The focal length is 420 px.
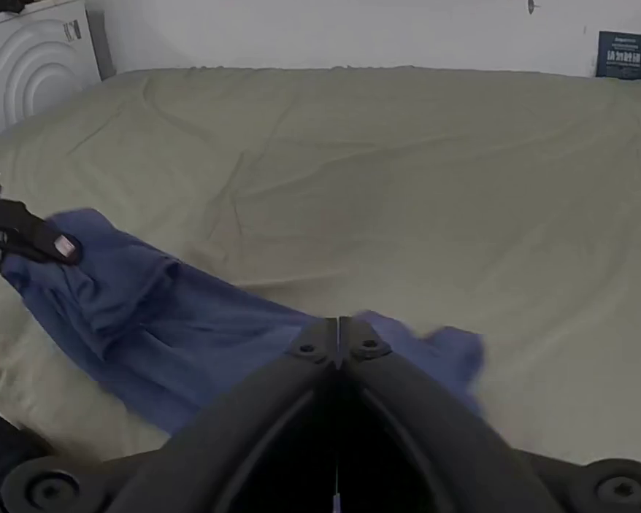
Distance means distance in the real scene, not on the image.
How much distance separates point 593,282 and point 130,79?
54.77 inches

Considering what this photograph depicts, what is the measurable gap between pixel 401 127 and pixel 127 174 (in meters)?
0.500

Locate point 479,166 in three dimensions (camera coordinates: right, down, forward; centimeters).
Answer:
(24.0, -12.9, 58.3)

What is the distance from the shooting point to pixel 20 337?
39.5cm

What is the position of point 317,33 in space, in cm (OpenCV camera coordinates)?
(-1.2, -70.0, 117.4)

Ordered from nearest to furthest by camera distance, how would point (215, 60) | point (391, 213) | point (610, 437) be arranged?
point (610, 437)
point (391, 213)
point (215, 60)

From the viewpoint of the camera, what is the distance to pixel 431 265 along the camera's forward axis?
1.445ft

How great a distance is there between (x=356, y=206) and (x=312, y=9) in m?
0.918

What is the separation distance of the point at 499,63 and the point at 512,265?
926mm

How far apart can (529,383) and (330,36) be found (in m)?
1.179

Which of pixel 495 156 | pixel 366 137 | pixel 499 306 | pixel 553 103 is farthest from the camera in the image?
pixel 553 103

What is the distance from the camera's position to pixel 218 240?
50.8cm

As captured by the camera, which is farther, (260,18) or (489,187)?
(260,18)

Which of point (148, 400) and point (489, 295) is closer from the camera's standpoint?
point (148, 400)

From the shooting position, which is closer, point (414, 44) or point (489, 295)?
point (489, 295)

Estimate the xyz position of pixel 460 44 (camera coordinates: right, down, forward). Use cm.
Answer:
(42.1, -61.3, 106.7)

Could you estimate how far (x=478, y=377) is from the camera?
331 mm

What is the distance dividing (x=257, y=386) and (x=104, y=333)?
30.1 cm

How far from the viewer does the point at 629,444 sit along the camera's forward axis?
9.93 inches

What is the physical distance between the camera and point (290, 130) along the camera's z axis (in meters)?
0.742

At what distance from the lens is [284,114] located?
2.671 ft

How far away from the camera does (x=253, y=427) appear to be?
7.3 cm

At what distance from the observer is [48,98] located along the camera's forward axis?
118.9cm
